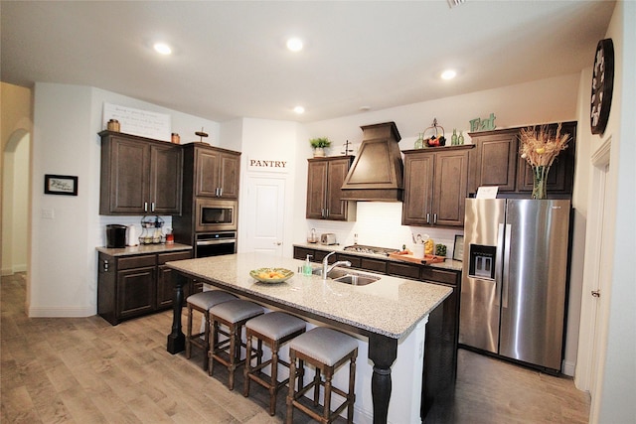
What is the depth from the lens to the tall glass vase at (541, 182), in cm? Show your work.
Opposite edges: (541, 166), (538, 199)
Real size parallel to the image plane ≈ 33.6 cm
Size in the image = sqrt((541 - 538)^2 + (199 - 166)^2) = 33 px
Focal length ≈ 290 px
Distance from the camera = focal length * real size / size in the image = 290 * 33.6 / 33 = 295.3 cm
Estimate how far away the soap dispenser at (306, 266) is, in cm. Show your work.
Opposite edges: (306, 254), (307, 275)
Real size parallel to the image plane ≈ 19.7 cm
Size in the image = sqrt((307 - 306)^2 + (275 - 254)^2) = 21 px
Distance from the camera = focal length * real size / size in the image = 290 * 19.7 / 21 = 272.0 cm
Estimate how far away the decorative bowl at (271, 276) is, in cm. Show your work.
Opposite edges: (249, 274), (294, 274)
Real size parallel to the image plane ≈ 35.4 cm
Size in the image = 294 - 249 = 45 px
Distance from the camera = focal length * real size / size in the image = 290 * 35.4 / 45 = 228.1 cm
